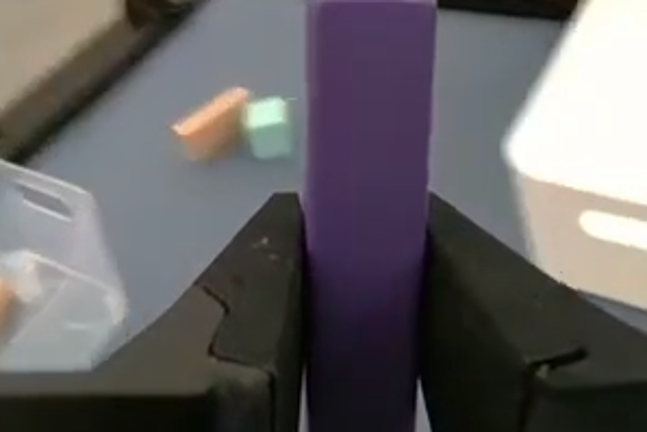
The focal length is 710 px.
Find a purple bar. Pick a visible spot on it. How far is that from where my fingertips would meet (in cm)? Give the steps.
Where the fingertips would meet: at (353, 239), depth: about 11.0 cm
Purple bar: at (368, 183), depth: about 8.3 cm
Forward = object depth - fingertip depth = 8.3 - 11.0 = -2.7 cm
Right of the fingertips: about -0.1 cm
Down from the fingertips: about -1.1 cm
Total distance = sqrt(forward^2 + right^2 + down^2) = sqrt((-2.7)^2 + (-0.1)^2 + (-1.1)^2) = 2.9 cm
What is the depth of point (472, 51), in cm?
53.5
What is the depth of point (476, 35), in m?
0.549
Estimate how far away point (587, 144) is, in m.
0.333
